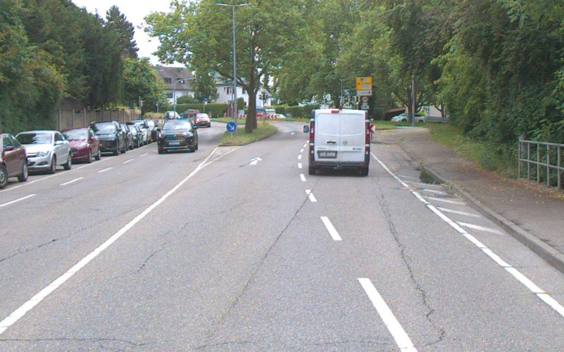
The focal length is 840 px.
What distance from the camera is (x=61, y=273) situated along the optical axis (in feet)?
29.9

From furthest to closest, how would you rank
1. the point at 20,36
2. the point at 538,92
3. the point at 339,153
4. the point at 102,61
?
1. the point at 102,61
2. the point at 20,36
3. the point at 339,153
4. the point at 538,92

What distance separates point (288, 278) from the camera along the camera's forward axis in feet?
28.3

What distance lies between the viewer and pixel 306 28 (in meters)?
66.1

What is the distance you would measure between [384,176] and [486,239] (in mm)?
13620

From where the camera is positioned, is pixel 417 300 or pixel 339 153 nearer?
pixel 417 300

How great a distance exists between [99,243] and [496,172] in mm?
16507

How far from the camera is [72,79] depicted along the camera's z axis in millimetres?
44427

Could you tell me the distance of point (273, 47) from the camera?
201 ft

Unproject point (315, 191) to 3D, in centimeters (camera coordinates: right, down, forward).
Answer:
(81, 34, 1992)

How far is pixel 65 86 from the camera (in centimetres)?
4001

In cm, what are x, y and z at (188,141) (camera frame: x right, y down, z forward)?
(-481, -171, 4374)

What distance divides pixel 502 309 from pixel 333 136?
1739 cm

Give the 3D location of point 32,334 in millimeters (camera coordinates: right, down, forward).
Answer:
(-1864, 1127, 6491)

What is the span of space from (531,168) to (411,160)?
1181 centimetres

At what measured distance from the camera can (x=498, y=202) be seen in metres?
16.4

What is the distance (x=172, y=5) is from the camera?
63319 millimetres

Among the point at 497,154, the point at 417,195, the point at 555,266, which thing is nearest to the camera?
the point at 555,266

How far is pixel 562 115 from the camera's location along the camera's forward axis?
2011 cm

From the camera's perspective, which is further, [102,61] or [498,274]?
[102,61]

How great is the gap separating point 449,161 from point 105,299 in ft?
79.5

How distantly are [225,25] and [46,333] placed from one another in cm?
5507

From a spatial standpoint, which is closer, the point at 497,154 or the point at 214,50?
the point at 497,154
